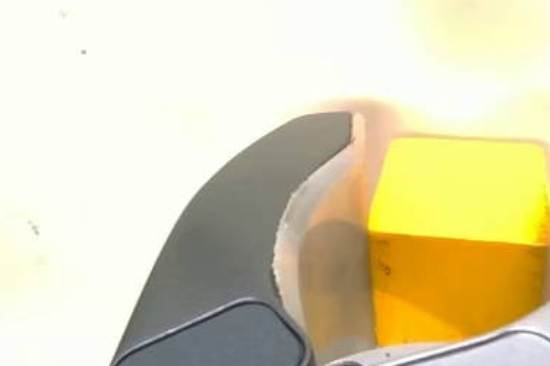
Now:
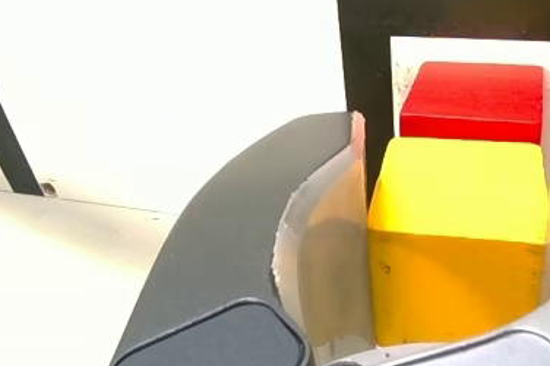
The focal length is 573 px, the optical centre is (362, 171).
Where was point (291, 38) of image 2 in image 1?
out of view
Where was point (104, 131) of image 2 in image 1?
out of view
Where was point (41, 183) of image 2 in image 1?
out of view
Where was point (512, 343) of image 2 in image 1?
on the gripper
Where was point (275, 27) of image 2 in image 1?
out of view
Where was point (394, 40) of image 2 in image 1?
out of view
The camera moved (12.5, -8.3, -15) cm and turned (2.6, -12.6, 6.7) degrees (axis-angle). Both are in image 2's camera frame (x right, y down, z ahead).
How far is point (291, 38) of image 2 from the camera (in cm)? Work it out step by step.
Same point in image 1: out of view, so can't triangulate
Depth by eye ≈ 20.7 cm
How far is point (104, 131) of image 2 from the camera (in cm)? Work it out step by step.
Same point in image 1: out of view, so can't triangulate
Depth by eye ≈ 25.7 cm
